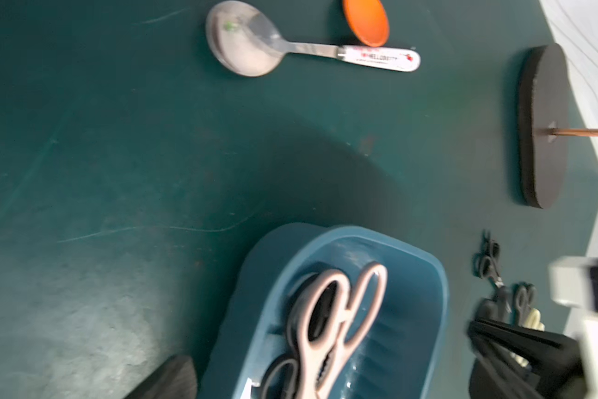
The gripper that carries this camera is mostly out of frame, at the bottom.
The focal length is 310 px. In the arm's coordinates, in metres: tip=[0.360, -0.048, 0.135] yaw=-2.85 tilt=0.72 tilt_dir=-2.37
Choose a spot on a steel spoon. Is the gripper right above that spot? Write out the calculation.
Steel spoon: at (244, 39)
Where the gripper would land: (212, 262)
Offset right in the picture: about 0.018 m
Offset up in the picture: about 0.120 m
Picture right, in the arm's axes = (cos(yaw), sin(yaw)) = (cos(-2.85), sin(-2.85)) = (-0.958, -0.287)
Picture up, in the arm's axes = (-sin(yaw), cos(yaw)) = (0.287, -0.958)
Move = offset right * picture right + offset up * picture up = 0.018 * (-0.958, -0.287) + 0.120 * (0.287, -0.958) = (0.017, -0.120) m
New position = tip + move = (0.360, -0.048) + (0.017, -0.120) = (0.377, -0.168) m
Length of the move = sqrt(0.017^2 + (-0.120)^2) = 0.121 m
Lined up (within 0.02 m)? 0.121 >= 0.02, so no
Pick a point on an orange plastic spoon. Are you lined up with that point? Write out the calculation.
Orange plastic spoon: at (364, 13)
Where the gripper would land: (212, 262)
Offset right in the picture: about 0.112 m
Offset up in the picture: about 0.154 m
Picture right, in the arm's axes = (cos(yaw), sin(yaw)) = (cos(-2.85), sin(-2.85)) = (-0.958, -0.287)
Picture up, in the arm's axes = (-sin(yaw), cos(yaw)) = (0.287, -0.958)
Move = offset right * picture right + offset up * picture up = 0.112 * (-0.958, -0.287) + 0.154 * (0.287, -0.958) = (-0.063, -0.180) m
New position = tip + move = (0.360, -0.048) + (-0.063, -0.180) = (0.297, -0.228) m
Length of the move = sqrt((-0.063)^2 + (-0.180)^2) = 0.191 m
Lined up (within 0.02 m)? 0.191 >= 0.02, so no
